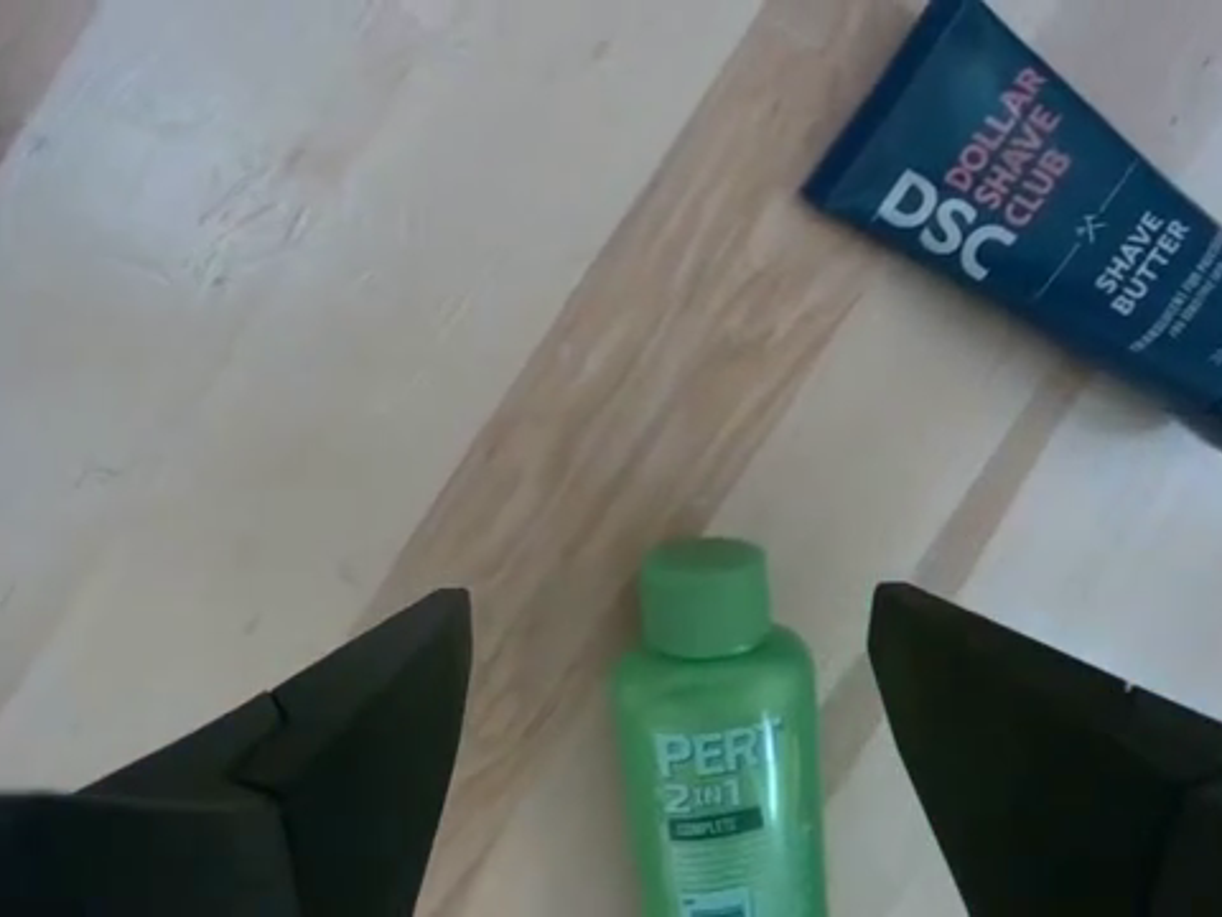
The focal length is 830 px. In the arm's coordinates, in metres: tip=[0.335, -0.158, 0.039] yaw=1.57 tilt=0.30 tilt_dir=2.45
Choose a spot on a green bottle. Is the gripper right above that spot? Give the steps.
Green bottle: at (716, 686)
Going straight down, the gripper lands at: (609, 536)
Gap right in the picture: about 0.014 m
Gap up in the picture: about -0.022 m
Picture right, in the arm's axes = (cos(yaw), sin(yaw)) = (cos(1.57), sin(1.57)) = (0.001, 1.000)
Picture up, in the arm's axes = (-sin(yaw), cos(yaw)) = (-1.000, 0.001)
Move = gap right * picture right + gap up * picture up = 0.014 * (0.001, 1.000) + (-0.022) * (-1.000, 0.001) = (0.022, 0.014) m
Target = tip + move = (0.335, -0.158) + (0.022, 0.014) = (0.357, -0.144) m
Distance to move = sqrt(0.022^2 + 0.014^2) = 0.026 m
Lined up (within 0.02 m)? 0.026 >= 0.02, so no
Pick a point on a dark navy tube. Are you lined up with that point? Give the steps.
Dark navy tube: at (976, 169)
Going straight down, the gripper lands at: (609, 536)
Gap right in the picture: about 0.064 m
Gap up in the picture: about 0.067 m
Picture right, in the arm's axes = (cos(yaw), sin(yaw)) = (cos(1.57), sin(1.57)) = (0.001, 1.000)
Picture up, in the arm's axes = (-sin(yaw), cos(yaw)) = (-1.000, 0.001)
Move = gap right * picture right + gap up * picture up = 0.064 * (0.001, 1.000) + 0.067 * (-1.000, 0.001) = (-0.067, 0.064) m
Target = tip + move = (0.335, -0.158) + (-0.067, 0.064) = (0.268, -0.094) m
Distance to move = sqrt((-0.067)^2 + 0.064^2) = 0.093 m
Lined up (within 0.02 m)? 0.093 >= 0.02, so no
